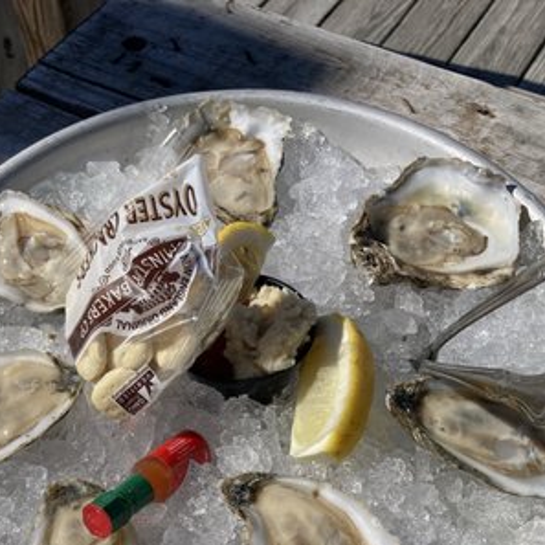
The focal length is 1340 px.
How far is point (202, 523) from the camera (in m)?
0.485
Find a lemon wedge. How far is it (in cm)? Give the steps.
Position in the image: (333, 391)
Edges: (322, 454), (345, 316)
Size in the image = √((345 - 322)² + (454 - 316)²) = 140 px
Physical size ≈ 5.0 cm
Distance = focal length × physical size / size in the image = 1340 × 5.0 / 140 = 47.9 cm
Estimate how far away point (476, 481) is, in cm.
49.0
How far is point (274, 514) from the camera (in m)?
0.477
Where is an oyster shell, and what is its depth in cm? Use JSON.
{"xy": [498, 439], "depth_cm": 49.0}
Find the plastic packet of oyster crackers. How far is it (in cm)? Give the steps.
Position in the image: (149, 292)
Edges: (103, 413), (200, 158)
Size in the image = √((200 - 103)² + (413 - 158)²) = 273 px
Physical size ≈ 9.8 cm
Distance = focal length × physical size / size in the image = 1340 × 9.8 / 273 = 48.1 cm
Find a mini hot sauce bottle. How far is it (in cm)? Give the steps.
Position in the image: (145, 483)
Edges: (88, 529), (204, 439)
Size in the image = √((204 - 88)² + (529 - 439)²) = 147 px
Physical size ≈ 5.2 cm
Distance = focal length × physical size / size in the image = 1340 × 5.2 / 147 = 47.4 cm
